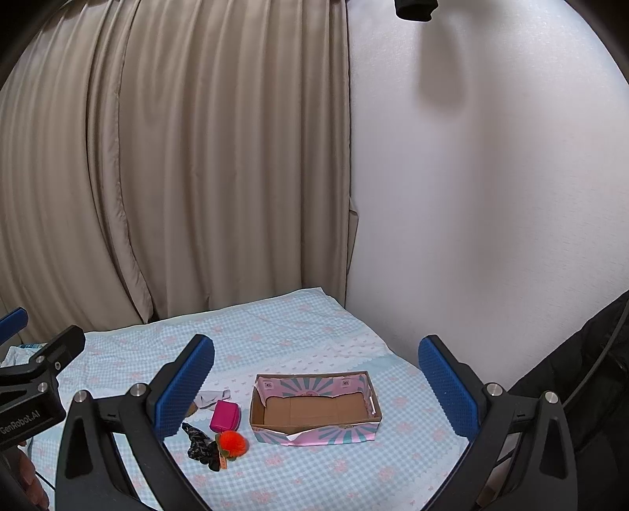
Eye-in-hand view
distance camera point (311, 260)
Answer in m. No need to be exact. Depth: 1.30 m.
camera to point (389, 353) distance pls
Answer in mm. 819 mm, roughly.
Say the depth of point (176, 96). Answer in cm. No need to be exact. Around 66 cm.
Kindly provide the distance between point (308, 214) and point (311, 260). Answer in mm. I get 245 mm.
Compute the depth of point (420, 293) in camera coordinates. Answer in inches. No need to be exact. Point (420, 293) sits about 35 in away.
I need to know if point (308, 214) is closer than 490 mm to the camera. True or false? False
